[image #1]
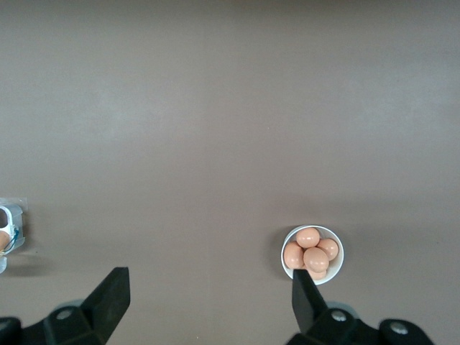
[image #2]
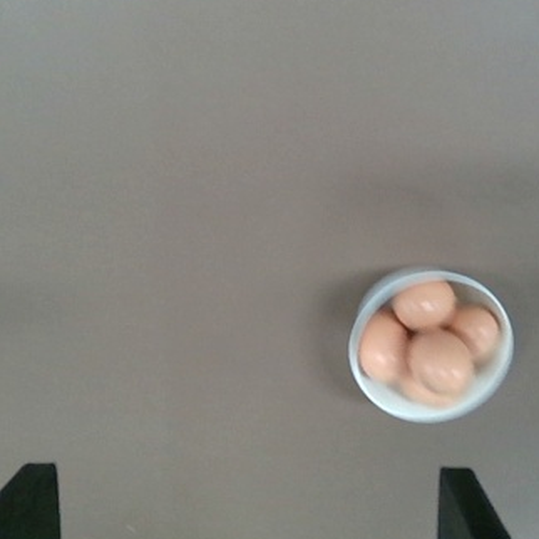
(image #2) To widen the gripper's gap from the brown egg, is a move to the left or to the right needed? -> left
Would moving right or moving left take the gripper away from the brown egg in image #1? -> left
